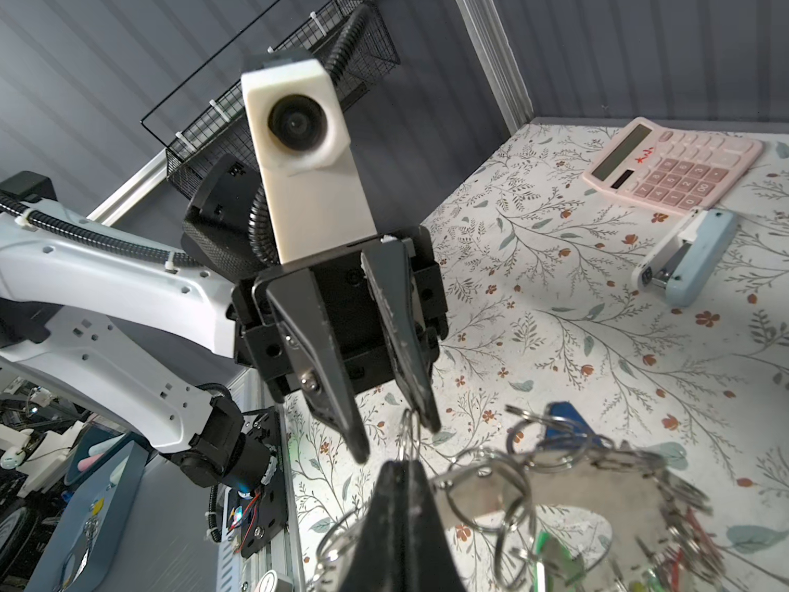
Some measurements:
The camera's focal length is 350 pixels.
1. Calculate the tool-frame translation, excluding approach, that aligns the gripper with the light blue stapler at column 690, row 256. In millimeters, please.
276 right, 44 down
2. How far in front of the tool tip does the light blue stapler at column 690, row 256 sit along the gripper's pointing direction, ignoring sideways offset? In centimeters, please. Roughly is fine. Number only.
24
